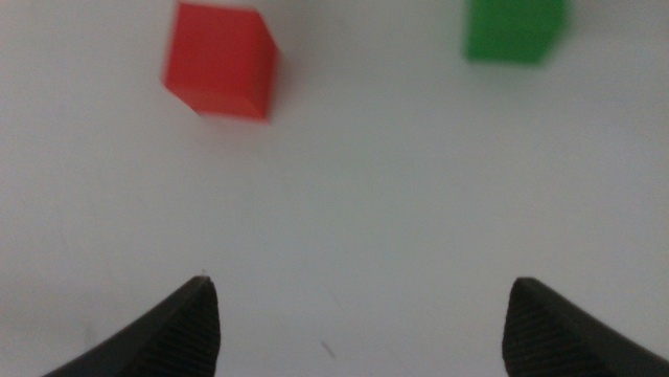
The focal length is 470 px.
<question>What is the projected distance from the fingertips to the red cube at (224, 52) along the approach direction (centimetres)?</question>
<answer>17.9 cm</answer>
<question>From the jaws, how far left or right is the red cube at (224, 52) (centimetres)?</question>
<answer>left: 7.0 cm</answer>
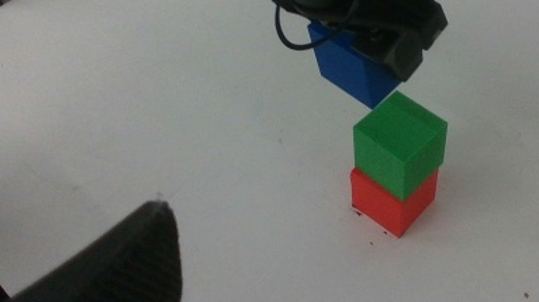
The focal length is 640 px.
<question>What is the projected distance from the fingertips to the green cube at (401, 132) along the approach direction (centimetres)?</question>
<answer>31.4 cm</answer>
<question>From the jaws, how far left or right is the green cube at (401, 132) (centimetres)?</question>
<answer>right: 3.8 cm</answer>
